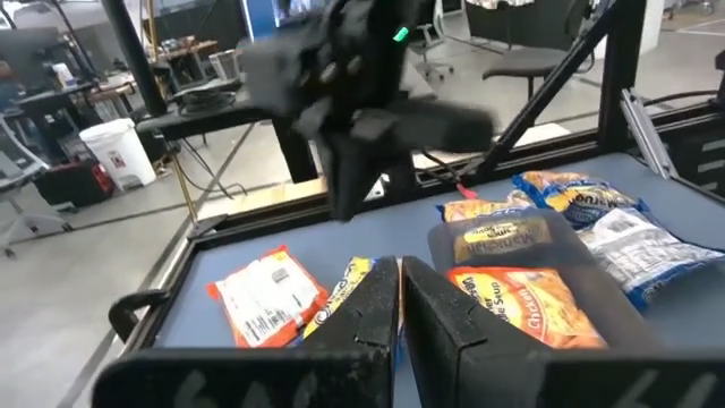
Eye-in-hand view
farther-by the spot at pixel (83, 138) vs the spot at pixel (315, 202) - 8.4 ft
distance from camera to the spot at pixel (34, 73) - 10.8 ft
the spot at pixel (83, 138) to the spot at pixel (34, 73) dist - 2.5 ft
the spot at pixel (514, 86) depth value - 12.0 ft
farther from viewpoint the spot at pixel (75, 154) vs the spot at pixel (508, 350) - the spot at pixel (75, 154)
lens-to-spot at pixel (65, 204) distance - 10.9 ft
